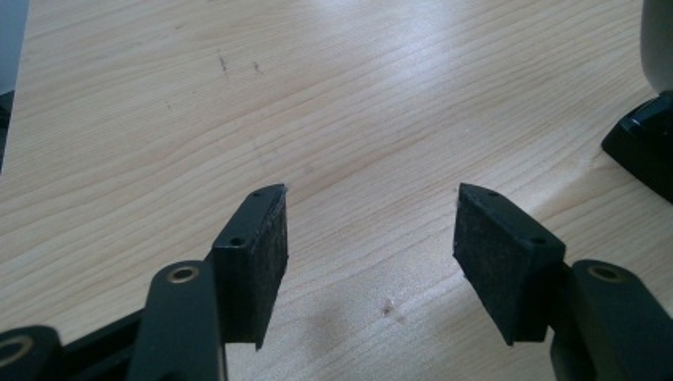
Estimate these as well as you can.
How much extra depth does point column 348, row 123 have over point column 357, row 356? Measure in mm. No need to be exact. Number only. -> 68
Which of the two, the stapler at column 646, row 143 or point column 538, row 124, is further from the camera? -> point column 538, row 124
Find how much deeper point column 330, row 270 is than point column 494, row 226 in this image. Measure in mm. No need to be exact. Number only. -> 67
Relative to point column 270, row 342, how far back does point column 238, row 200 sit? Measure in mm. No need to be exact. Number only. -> 40
